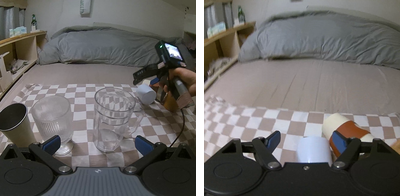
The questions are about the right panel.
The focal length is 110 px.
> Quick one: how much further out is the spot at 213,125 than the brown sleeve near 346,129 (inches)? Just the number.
4.2
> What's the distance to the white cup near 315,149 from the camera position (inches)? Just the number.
6.2
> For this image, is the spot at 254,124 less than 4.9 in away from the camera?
no
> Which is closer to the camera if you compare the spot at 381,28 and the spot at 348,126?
spot at 348,126
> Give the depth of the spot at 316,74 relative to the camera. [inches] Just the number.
23.2
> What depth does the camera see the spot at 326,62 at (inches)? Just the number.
27.9
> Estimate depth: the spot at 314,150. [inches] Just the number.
6.1
